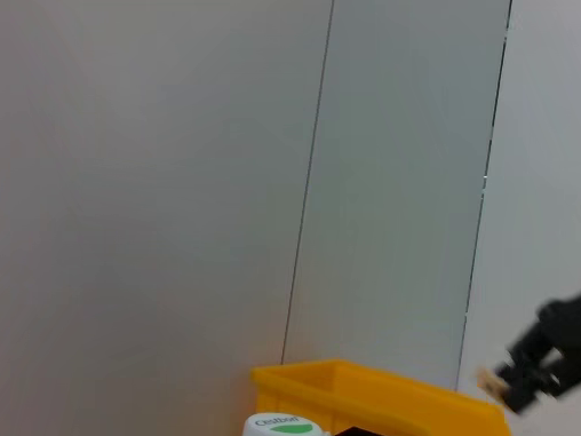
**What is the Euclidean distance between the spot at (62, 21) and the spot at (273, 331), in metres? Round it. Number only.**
0.35

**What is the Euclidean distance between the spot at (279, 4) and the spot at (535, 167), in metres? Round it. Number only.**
0.51

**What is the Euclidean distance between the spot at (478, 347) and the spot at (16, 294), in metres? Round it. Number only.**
0.72

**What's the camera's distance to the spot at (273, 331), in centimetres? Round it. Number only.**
69

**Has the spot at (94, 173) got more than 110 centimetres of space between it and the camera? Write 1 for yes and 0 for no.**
0

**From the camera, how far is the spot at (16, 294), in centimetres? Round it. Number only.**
47

